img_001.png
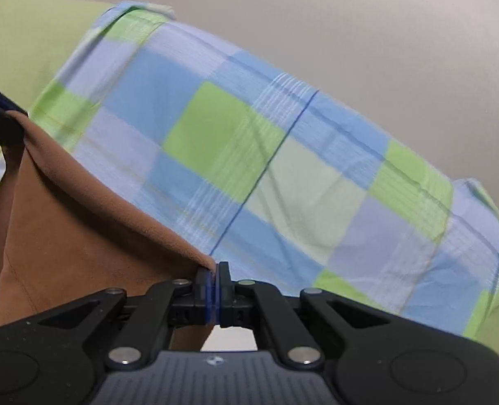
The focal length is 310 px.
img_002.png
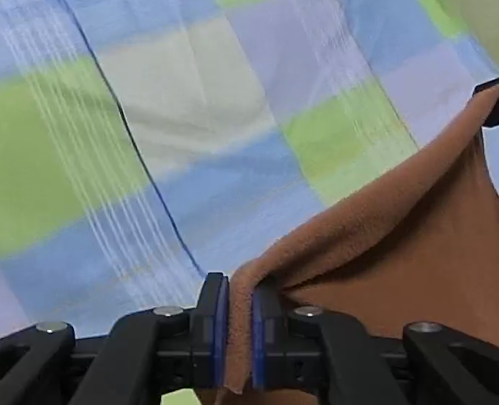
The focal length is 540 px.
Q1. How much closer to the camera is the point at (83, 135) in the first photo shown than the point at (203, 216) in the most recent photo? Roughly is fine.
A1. 109 millimeters

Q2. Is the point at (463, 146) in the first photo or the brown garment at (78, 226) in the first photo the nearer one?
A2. the brown garment at (78, 226) in the first photo

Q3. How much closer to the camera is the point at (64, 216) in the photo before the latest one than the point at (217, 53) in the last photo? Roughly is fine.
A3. 452 millimeters

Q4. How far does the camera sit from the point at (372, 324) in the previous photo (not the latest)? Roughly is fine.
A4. about 74 millimeters

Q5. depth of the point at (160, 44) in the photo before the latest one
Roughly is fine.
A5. about 467 millimeters

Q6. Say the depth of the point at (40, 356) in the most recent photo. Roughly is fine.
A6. about 81 millimeters

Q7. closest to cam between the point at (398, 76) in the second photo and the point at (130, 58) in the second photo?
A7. the point at (130, 58) in the second photo

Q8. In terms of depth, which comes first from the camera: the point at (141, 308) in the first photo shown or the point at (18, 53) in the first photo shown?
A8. the point at (141, 308) in the first photo shown

